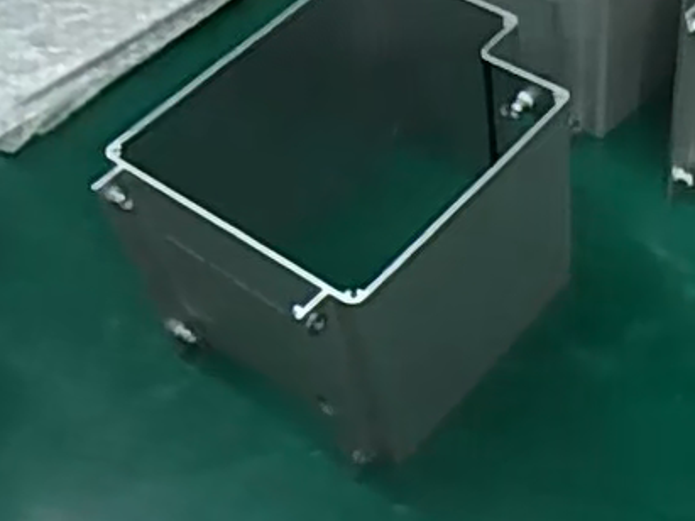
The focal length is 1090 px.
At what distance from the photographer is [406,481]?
0.429 meters

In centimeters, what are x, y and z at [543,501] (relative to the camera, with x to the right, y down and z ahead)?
(7.6, 9.3, 40.9)

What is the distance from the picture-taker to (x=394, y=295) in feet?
1.232

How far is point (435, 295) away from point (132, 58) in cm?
28.8

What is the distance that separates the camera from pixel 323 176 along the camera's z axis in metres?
0.512

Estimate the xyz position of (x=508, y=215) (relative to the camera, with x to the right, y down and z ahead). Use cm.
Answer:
(6.2, -1.7, 41.2)

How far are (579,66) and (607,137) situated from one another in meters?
0.042

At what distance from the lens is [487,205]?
0.397m

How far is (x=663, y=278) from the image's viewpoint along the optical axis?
46.7 cm

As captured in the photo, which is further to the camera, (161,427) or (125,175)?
(161,427)

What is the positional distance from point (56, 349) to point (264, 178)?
0.124m

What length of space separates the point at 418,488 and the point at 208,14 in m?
0.324

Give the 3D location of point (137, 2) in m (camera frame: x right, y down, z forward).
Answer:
(-0.115, -0.143, 0.644)

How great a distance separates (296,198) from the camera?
50.1cm

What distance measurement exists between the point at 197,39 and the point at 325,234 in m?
0.176

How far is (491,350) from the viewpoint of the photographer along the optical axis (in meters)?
0.446

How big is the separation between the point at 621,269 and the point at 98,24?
1.088 ft

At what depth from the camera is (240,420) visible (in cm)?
46.1

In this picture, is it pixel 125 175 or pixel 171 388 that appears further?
pixel 171 388

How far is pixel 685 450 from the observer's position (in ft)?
1.348
